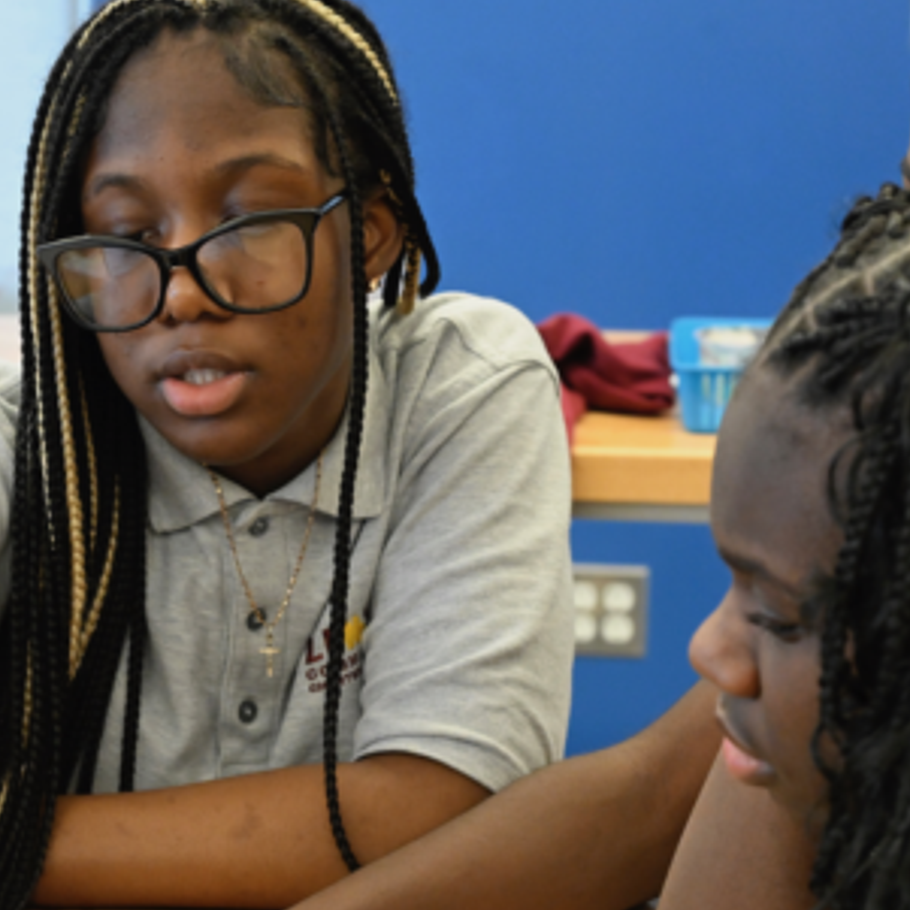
Please tell me the depth of the black-framed eyeglasses seen at (213, 258) as seen from the camera. No need to be exact.
Answer:
approximately 1.6 meters
For this image, determine the depth of the girl wearing eyeglasses seen at (143, 551). No need to be exact.
Answer:
approximately 1.7 meters
